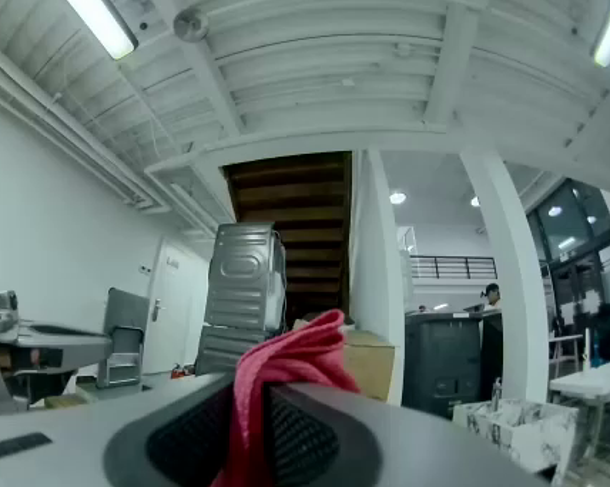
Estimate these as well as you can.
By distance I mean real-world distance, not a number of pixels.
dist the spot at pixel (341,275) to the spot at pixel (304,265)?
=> Somewhere around 50.1 centimeters.
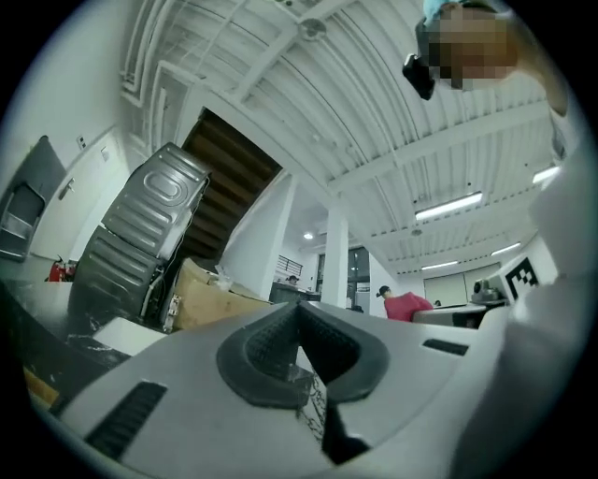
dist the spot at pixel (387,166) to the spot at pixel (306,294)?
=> Somewhere around 183.8 centimeters.
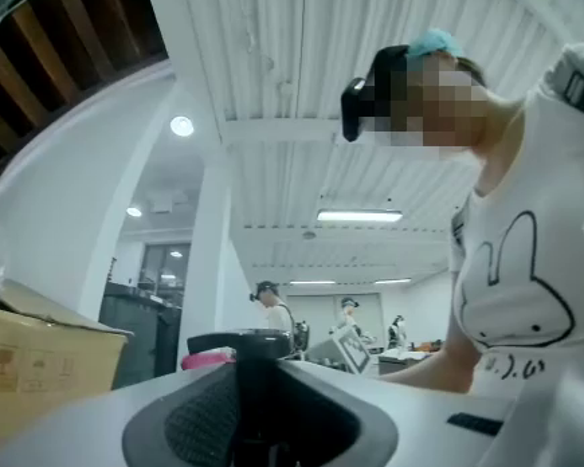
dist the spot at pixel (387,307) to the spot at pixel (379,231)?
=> Somewhere around 219.0 centimeters.
